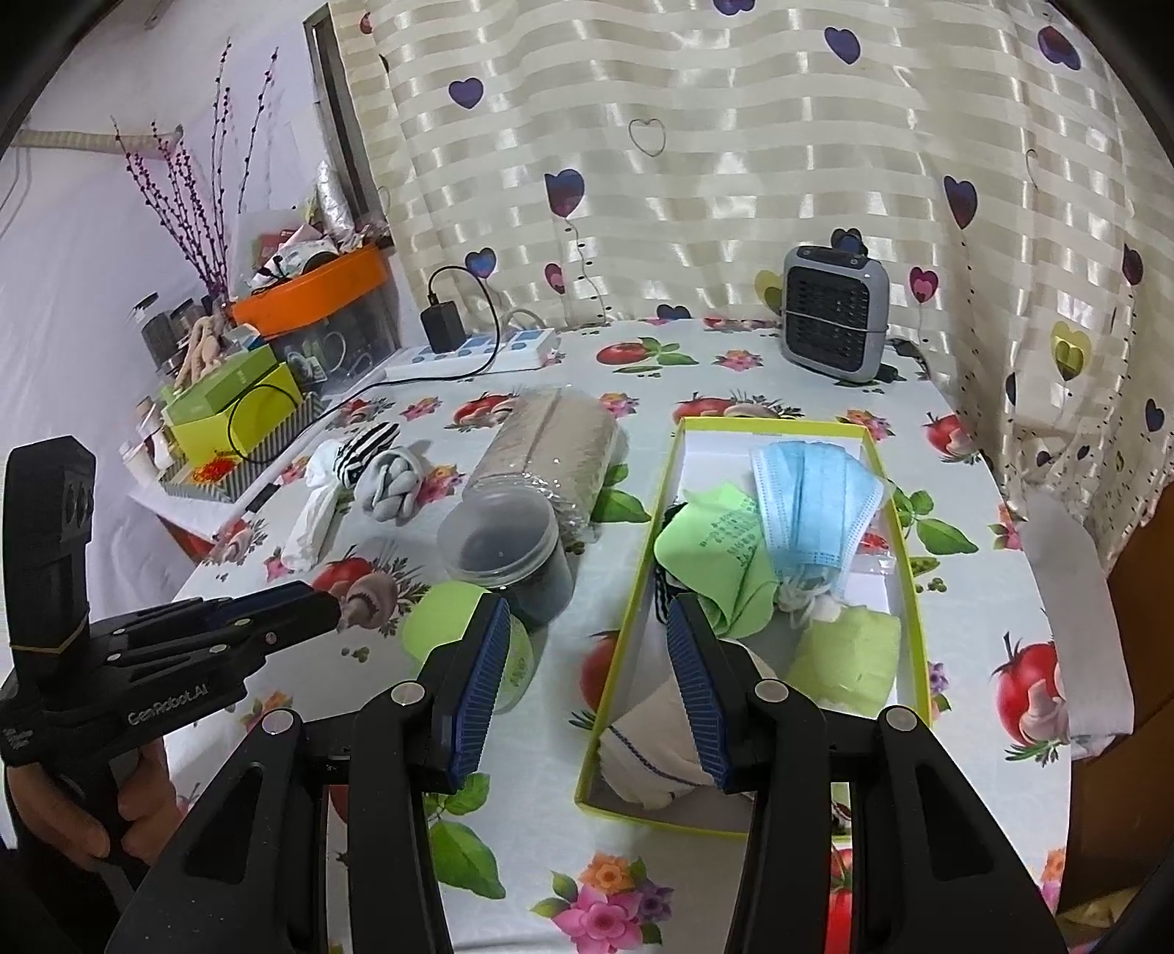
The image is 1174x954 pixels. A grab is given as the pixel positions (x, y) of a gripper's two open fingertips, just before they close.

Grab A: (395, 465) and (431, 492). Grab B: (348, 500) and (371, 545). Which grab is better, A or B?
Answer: A

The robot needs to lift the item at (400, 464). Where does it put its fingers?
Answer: [[350, 502], [430, 481]]

